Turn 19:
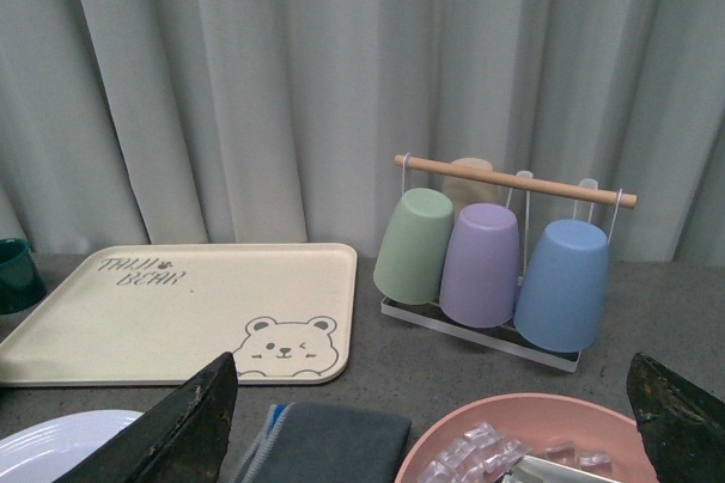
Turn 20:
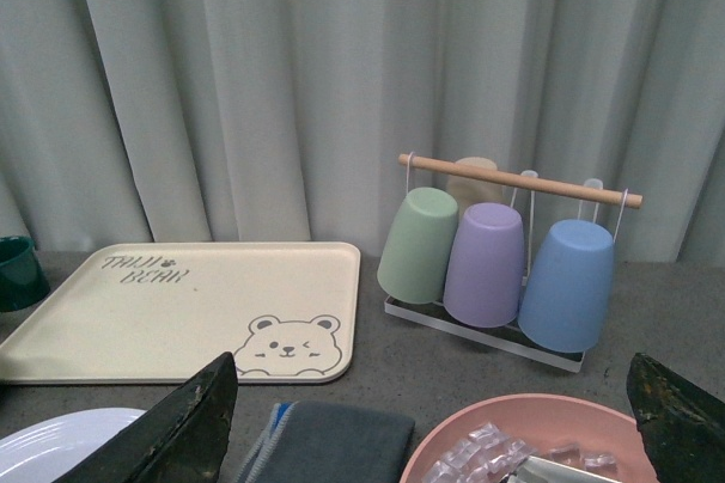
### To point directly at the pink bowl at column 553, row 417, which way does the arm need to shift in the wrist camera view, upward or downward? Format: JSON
{"estimate": "down"}

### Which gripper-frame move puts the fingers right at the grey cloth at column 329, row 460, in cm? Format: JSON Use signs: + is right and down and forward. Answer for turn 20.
{"right_cm": -5.2, "down_cm": 26.3, "forward_cm": 17.3}

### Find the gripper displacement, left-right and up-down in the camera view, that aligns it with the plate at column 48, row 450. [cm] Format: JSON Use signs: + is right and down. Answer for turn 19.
{"right_cm": -29.3, "down_cm": 27.3}

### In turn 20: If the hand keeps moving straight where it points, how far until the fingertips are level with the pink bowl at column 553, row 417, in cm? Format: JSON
{"estimate_cm": 15.7}

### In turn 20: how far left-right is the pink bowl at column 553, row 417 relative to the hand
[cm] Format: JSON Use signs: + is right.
{"right_cm": 11.1}

